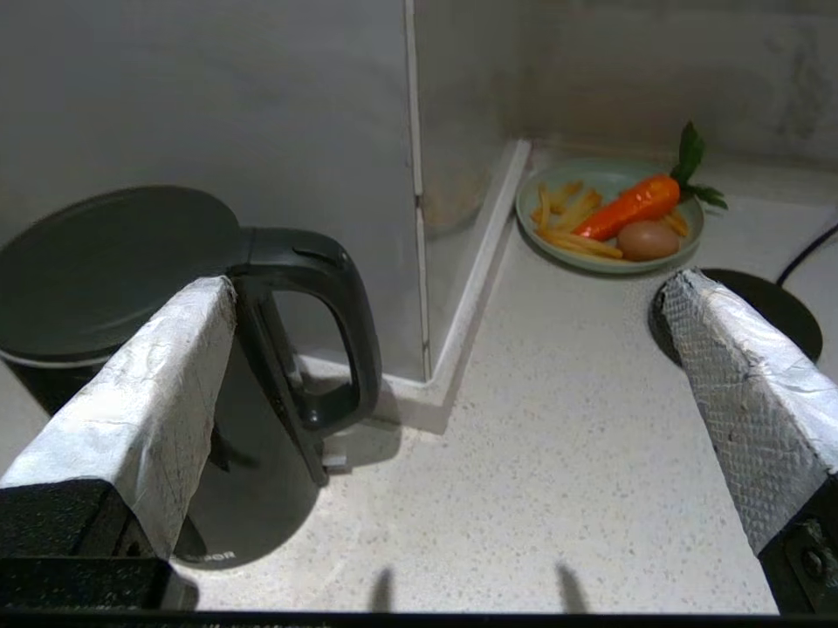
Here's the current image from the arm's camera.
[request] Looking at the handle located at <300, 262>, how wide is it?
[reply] Approx. 70 mm.
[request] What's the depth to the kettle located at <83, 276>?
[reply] Approx. 265 mm.
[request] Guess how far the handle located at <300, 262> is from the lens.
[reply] Approx. 281 mm.
